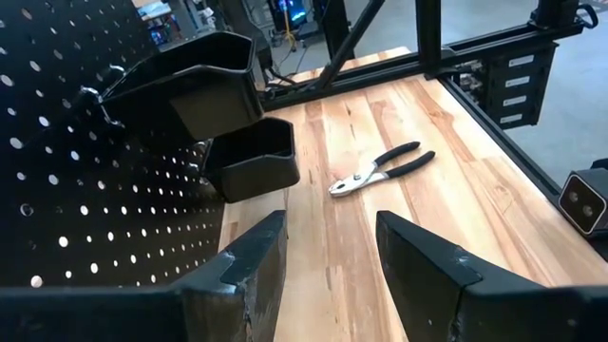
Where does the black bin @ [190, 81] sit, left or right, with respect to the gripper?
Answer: Left.
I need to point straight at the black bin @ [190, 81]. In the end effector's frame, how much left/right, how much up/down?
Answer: Left: 9.2 centimeters / up: 4.3 centimeters.
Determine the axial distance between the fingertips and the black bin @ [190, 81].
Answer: 12.8 centimeters.
